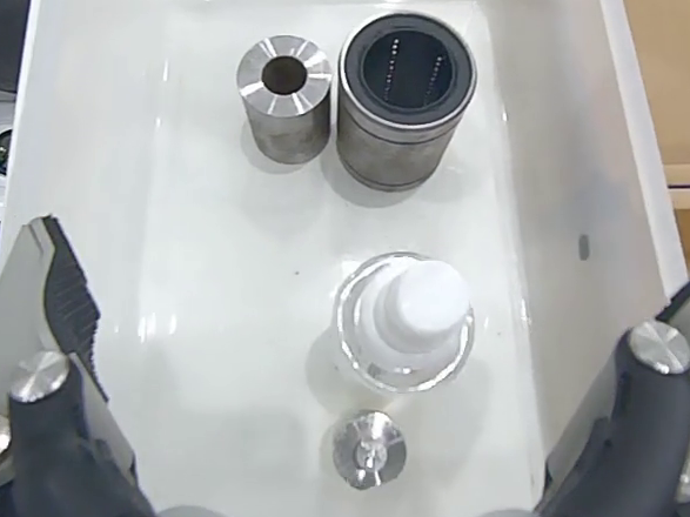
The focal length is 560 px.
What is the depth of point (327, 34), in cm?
29.5
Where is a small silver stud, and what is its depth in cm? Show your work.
Position in the image: (367, 449)
Opposite edges: (353, 414), (382, 483)
Size in pixels = sqrt((382 - 353)^2 + (483 - 414)^2) = 75 px
True size: about 2.4 cm
Distance from the camera = focal length * true size / size in pixels = 560 * 2.4 / 75 = 17.9 cm
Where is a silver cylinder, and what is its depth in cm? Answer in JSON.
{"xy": [281, 95], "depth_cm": 22.6}
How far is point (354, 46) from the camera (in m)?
0.214
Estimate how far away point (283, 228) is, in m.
0.260
